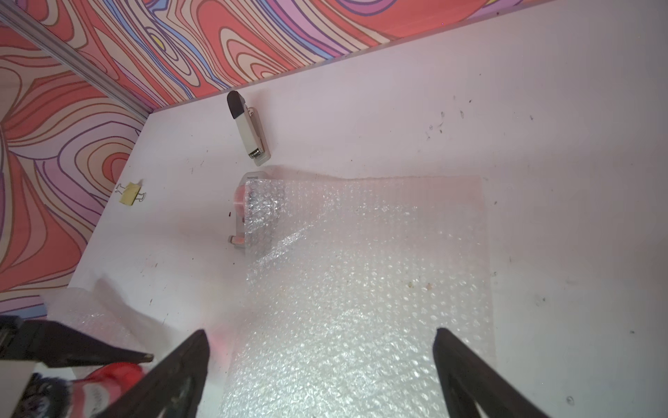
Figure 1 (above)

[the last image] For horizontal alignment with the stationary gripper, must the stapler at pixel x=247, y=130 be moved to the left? No
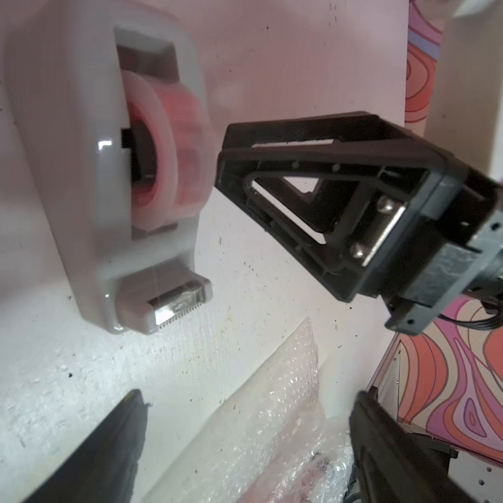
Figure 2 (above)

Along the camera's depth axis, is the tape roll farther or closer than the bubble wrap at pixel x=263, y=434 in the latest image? Closer
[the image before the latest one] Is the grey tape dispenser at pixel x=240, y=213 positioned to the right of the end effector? No
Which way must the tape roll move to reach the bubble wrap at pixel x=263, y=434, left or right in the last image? Right
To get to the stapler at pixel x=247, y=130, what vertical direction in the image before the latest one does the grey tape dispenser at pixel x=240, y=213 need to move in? Up
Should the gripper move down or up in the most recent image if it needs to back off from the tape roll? Down
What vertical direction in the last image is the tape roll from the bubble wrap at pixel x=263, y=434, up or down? Up
